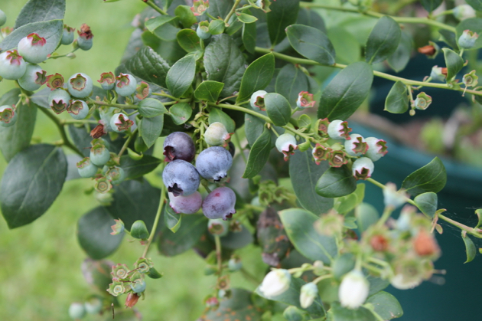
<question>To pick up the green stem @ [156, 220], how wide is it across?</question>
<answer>0.2 cm</answer>
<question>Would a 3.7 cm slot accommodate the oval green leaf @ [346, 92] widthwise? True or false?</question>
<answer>true</answer>
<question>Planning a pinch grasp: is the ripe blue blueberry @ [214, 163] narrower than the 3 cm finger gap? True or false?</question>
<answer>true</answer>
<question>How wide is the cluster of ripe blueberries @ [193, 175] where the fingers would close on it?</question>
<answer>2.7 cm</answer>
